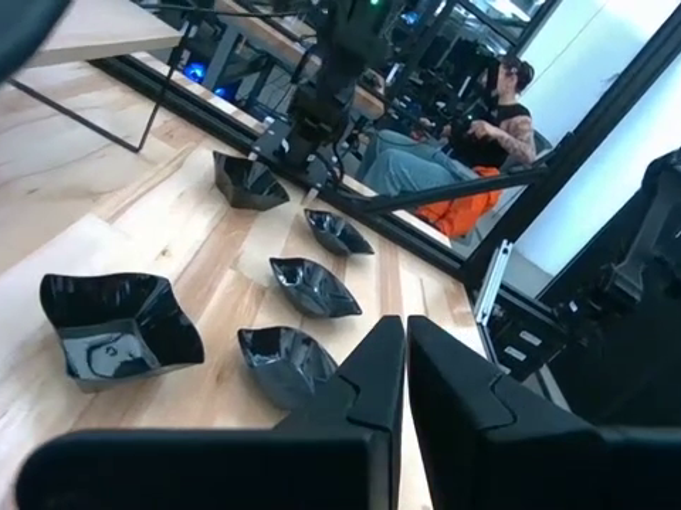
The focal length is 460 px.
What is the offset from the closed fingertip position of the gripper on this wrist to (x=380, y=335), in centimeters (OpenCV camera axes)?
(-0.8, -0.4, -1.6)

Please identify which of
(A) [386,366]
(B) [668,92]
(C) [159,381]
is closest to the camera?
(A) [386,366]

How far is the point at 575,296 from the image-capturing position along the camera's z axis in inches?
33.29

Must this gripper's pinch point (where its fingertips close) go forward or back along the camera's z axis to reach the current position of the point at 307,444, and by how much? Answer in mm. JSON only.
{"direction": "back", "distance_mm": 74}

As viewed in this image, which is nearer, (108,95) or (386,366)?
(386,366)

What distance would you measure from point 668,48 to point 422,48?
100.77 inches

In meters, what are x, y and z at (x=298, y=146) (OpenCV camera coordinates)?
(-0.063, -0.166, 0.712)

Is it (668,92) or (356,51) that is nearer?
(356,51)

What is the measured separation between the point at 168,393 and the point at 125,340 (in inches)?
1.95

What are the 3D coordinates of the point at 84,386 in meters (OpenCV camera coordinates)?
(-0.152, 0.078, 0.279)

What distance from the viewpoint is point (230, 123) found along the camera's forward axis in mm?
738

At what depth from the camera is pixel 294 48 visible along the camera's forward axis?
5.776ft

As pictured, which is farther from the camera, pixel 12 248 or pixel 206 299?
pixel 206 299

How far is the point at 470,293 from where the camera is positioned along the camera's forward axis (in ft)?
2.515

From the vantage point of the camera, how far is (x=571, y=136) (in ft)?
2.151

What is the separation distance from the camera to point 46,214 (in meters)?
0.395

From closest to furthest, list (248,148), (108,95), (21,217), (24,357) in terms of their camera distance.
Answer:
1. (24,357)
2. (21,217)
3. (108,95)
4. (248,148)

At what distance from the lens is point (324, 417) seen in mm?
61

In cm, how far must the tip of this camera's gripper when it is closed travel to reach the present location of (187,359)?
24.8

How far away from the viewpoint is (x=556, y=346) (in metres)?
0.829

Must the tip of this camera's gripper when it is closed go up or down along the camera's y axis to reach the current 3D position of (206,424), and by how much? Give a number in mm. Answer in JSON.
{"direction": "down", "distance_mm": 96}

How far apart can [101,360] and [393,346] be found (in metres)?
0.279

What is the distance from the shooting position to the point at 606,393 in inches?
86.11

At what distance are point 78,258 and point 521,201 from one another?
1.990ft

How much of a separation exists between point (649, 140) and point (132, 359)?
3.848 m

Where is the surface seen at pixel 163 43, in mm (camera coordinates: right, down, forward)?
(-170, -205, 452)

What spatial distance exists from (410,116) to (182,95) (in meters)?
1.963
